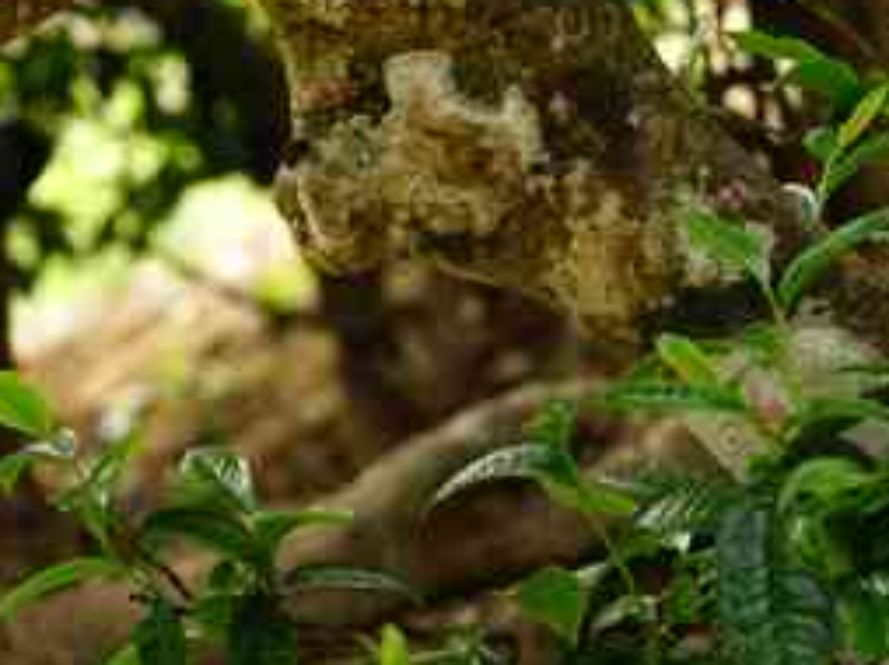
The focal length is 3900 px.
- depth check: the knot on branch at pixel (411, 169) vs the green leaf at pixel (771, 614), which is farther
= knot on branch
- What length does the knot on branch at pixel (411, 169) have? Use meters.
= 0.13
